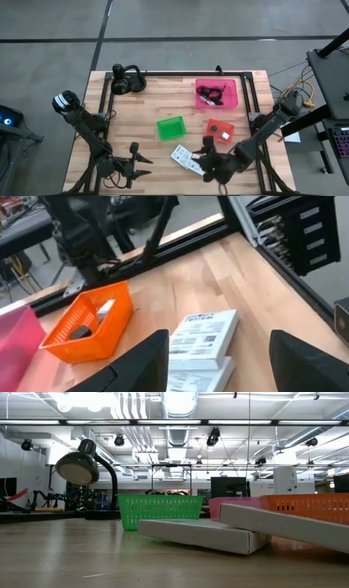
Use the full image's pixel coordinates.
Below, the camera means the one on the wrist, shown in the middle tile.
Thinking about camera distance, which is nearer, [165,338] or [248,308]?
[165,338]

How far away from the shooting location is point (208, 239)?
65.6 cm

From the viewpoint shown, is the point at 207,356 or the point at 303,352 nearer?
the point at 303,352

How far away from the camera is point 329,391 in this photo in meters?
0.065

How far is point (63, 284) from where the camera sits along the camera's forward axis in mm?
826

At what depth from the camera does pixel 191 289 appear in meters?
0.536

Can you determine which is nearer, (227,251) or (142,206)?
(142,206)

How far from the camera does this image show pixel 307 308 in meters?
0.372

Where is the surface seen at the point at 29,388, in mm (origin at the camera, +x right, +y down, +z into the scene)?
(-237, 156, 484)

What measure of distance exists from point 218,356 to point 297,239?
0.460m

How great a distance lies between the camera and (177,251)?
66.0 cm

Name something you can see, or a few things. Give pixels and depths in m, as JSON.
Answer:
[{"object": "stacked packets", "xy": [201, 352], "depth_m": 0.337}]

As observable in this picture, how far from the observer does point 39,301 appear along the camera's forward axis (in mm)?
755

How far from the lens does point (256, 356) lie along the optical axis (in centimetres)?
34.1

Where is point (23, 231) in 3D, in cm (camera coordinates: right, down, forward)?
(-50.5, -20.9, 98.9)

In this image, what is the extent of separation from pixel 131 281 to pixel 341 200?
2.212 metres

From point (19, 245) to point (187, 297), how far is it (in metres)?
0.762

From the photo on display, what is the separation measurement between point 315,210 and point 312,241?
0.238 ft
